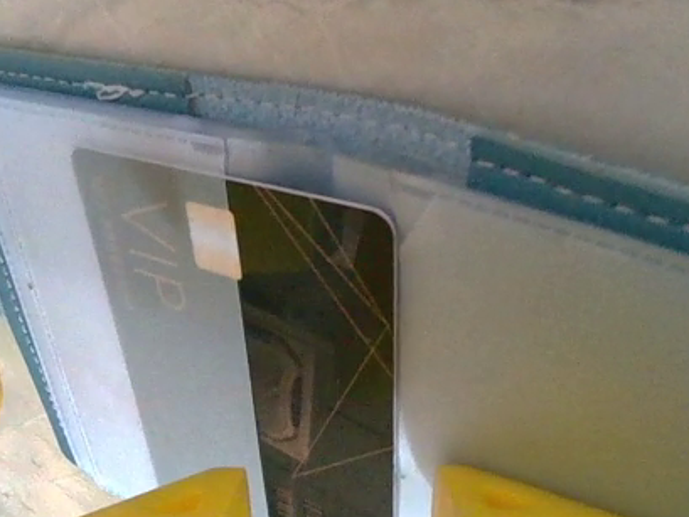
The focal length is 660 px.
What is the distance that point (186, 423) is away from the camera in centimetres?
11.9

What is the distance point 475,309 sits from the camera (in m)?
0.078

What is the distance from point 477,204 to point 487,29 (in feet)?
0.062

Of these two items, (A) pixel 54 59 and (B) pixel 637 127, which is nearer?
(B) pixel 637 127

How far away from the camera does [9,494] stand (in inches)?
8.36

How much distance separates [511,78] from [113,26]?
5.9 centimetres

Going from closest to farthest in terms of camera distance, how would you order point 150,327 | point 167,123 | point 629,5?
point 629,5 → point 167,123 → point 150,327

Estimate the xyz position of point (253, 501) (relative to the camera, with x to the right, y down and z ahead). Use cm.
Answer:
(-1.6, 4.4, 11.9)

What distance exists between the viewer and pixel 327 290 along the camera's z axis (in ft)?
0.286

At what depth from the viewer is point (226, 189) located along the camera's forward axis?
0.088 meters

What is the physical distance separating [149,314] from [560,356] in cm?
6.6

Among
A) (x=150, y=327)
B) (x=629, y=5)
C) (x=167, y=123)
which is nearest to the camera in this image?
(x=629, y=5)

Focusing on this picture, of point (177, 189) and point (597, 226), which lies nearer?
point (597, 226)

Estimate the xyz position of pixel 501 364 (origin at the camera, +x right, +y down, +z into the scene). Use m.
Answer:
(0.019, 0.013, 0.080)

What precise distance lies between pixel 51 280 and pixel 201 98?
53 millimetres

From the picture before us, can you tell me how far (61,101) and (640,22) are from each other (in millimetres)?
80

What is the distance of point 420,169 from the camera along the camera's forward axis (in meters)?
0.076

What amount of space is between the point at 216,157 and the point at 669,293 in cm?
5.6

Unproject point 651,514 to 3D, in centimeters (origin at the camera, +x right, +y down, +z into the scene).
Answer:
(3.6, 3.0, 7.8)

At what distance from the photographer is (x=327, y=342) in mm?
92

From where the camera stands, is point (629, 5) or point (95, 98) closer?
point (629, 5)

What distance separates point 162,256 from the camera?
0.101m

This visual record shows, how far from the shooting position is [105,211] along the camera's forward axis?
103mm
